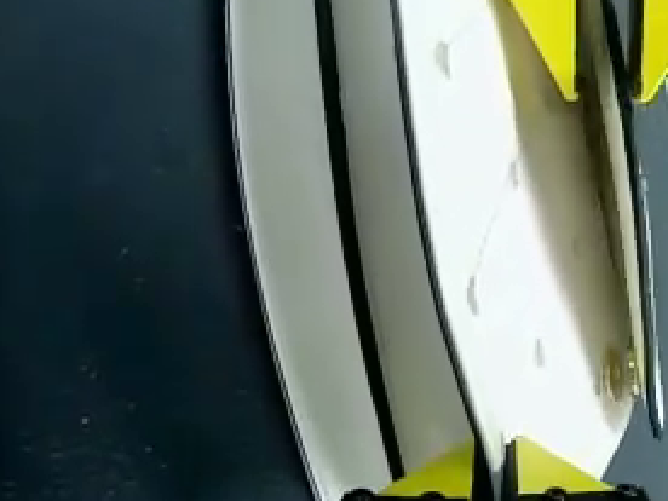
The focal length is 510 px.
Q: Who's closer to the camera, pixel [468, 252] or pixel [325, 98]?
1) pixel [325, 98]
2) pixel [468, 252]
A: 2
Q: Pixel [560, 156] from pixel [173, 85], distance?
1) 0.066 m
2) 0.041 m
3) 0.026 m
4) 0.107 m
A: 4
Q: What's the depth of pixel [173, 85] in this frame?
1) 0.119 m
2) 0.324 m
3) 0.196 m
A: 1
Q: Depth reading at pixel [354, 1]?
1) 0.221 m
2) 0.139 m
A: 2
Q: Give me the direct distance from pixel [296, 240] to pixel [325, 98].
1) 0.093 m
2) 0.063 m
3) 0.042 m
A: 3
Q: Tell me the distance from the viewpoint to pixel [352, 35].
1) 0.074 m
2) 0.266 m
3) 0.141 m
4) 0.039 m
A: 3
